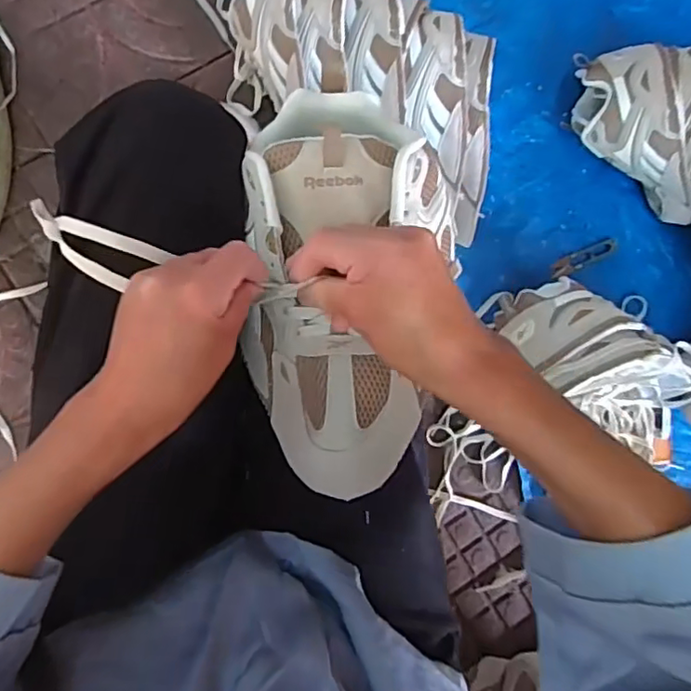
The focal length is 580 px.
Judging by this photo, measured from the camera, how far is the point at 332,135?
0.332 m

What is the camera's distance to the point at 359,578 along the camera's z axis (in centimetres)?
38.4

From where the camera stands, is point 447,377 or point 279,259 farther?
point 279,259

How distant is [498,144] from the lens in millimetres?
788

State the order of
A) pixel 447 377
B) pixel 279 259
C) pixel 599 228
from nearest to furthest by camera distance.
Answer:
pixel 447 377, pixel 279 259, pixel 599 228

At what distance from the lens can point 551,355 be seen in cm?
67.7

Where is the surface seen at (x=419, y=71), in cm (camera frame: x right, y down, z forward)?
(7.6, -29.3, 60.4)

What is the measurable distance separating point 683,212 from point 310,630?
702 mm

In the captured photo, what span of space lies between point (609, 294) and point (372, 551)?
1.924 feet

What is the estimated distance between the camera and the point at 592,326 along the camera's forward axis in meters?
0.661

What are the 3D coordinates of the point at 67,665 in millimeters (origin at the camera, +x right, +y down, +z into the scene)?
(-156, 175, 325)

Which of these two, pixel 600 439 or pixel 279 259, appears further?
pixel 279 259

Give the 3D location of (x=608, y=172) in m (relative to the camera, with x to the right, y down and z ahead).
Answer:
(0.350, -0.240, 0.814)

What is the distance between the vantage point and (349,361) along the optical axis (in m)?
0.348

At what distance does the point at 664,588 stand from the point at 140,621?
0.278 metres

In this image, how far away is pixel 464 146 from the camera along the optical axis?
63.7 centimetres

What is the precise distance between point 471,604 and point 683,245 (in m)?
0.561

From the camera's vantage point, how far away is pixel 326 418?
345 millimetres

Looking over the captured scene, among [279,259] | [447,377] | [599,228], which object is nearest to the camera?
[447,377]

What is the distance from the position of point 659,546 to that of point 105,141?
0.358 metres

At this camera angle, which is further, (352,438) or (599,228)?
(599,228)

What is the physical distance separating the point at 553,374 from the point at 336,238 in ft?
1.529

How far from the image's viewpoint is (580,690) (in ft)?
1.136
